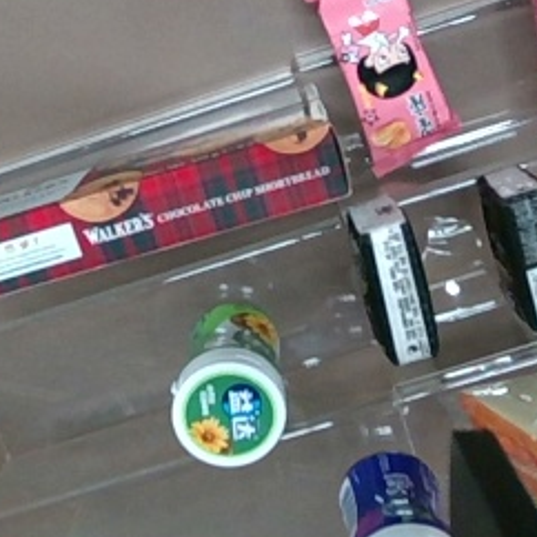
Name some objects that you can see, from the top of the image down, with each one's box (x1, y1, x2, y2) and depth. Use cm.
1. small black box: [346, 197, 439, 364]; 42.4 cm
2. green white bottle: [171, 302, 286, 468]; 40.6 cm

